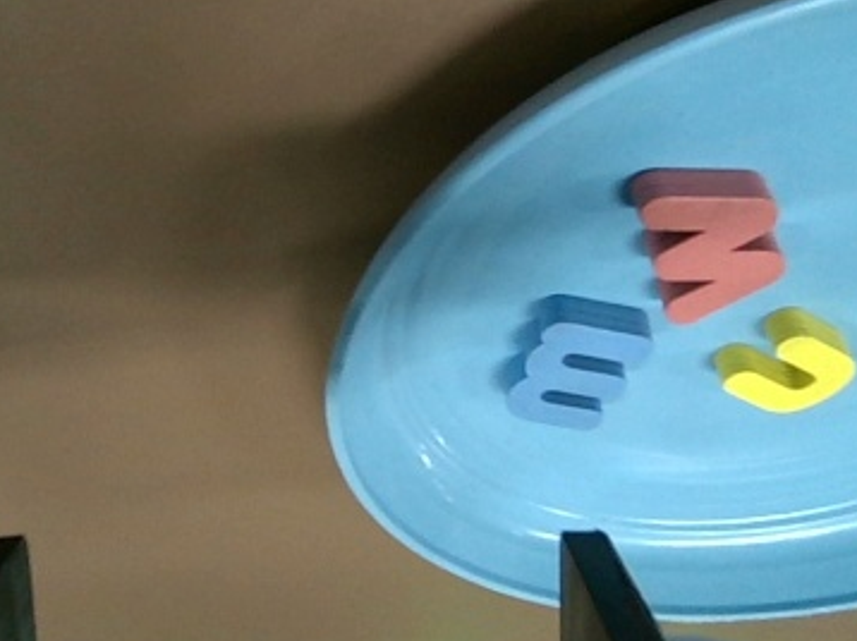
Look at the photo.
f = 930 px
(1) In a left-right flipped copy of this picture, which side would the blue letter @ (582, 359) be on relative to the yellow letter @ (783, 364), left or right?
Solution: right
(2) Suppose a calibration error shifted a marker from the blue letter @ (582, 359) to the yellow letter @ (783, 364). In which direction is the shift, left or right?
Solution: right
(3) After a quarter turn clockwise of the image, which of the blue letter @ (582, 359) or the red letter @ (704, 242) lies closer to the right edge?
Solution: the red letter
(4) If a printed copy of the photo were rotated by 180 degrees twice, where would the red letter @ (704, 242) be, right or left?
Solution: right
